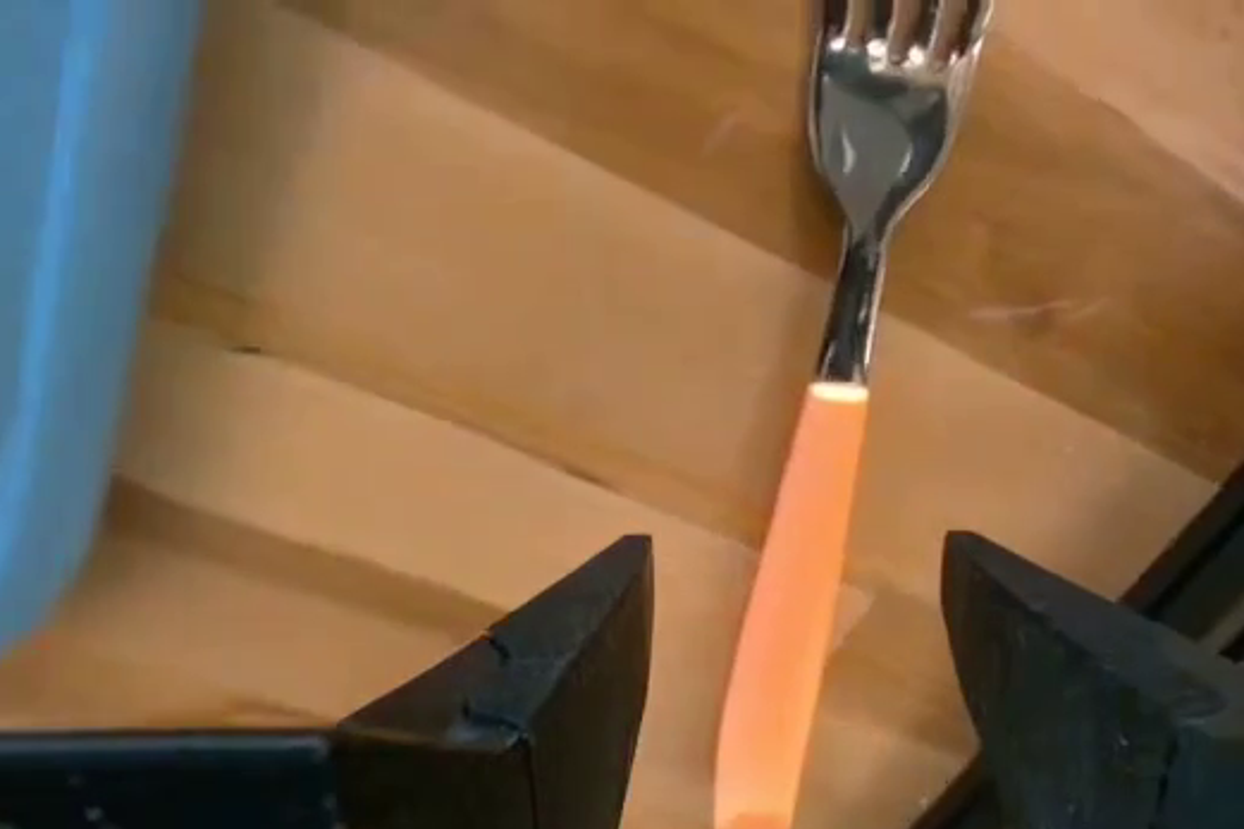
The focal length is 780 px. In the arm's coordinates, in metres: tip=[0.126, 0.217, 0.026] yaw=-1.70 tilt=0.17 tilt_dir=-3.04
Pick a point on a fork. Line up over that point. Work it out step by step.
Fork: at (827, 407)
Spot straight below the gripper: (780, 414)
Gap right in the image ≈ 0.008 m
Gap up in the image ≈ 0.002 m
Image right, in the arm's axes = (cos(yaw), sin(yaw)) = (cos(-1.70), sin(-1.70)) = (-0.129, -0.992)
Image up, in the arm's axes = (-sin(yaw), cos(yaw)) = (0.992, -0.129)
Move = gap right × image right + gap up × image up = 0.008 × (-0.129, -0.992) + 0.002 × (0.992, -0.129) = (0.001, -0.008) m
New position = tip + move = (0.126, 0.217) + (0.001, -0.008) = (0.127, 0.209) m
Distance to move = √(0.001² + (-0.008)²) = 0.008 m
Lined up already (within 0.02 m)? 0.008 < 0.02, so yes
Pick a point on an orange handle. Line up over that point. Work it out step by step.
Orange handle: at (796, 600)
Spot straight below the gripper: (780, 414)
Gap right in the image ≈ 0.004 m
Gap up in the image ≈ -0.042 m
Image right, in the arm's axes = (cos(yaw), sin(yaw)) = (cos(-1.70), sin(-1.70)) = (-0.129, -0.992)
Image up, in the arm's axes = (-sin(yaw), cos(yaw)) = (0.992, -0.129)
Move = gap right × image right + gap up × image up = 0.004 × (-0.129, -0.992) + (-0.042) × (0.992, -0.129) = (-0.042, 0.001) m
New position = tip + move = (0.126, 0.217) + (-0.042, 0.001) = (0.084, 0.218) m
Distance to move = √((-0.042)² + 0.001²) = 0.042 m
Lined up already (within 0.02 m)? 0.042 ≥ 0.02, so no
